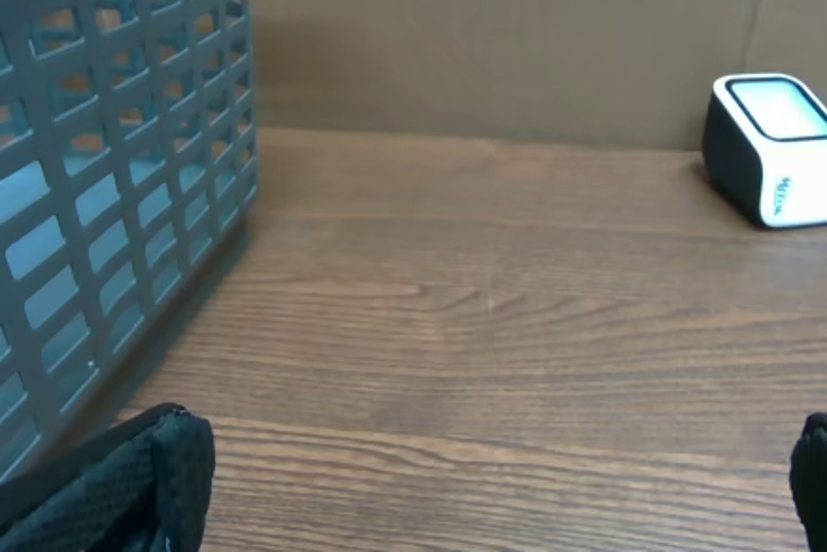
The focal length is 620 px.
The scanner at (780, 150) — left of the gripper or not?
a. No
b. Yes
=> a.
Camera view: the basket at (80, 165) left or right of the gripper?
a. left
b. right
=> a.
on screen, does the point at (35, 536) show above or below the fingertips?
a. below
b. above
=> a.
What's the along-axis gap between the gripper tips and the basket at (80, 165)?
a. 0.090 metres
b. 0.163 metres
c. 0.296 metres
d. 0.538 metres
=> b.
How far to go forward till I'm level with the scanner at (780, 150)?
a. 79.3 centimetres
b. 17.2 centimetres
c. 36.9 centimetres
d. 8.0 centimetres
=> c.
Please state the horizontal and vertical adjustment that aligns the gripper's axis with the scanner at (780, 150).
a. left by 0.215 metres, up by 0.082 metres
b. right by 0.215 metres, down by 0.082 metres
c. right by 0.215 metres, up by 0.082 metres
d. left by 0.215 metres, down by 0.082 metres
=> b.
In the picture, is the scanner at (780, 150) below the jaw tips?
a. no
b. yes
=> a.
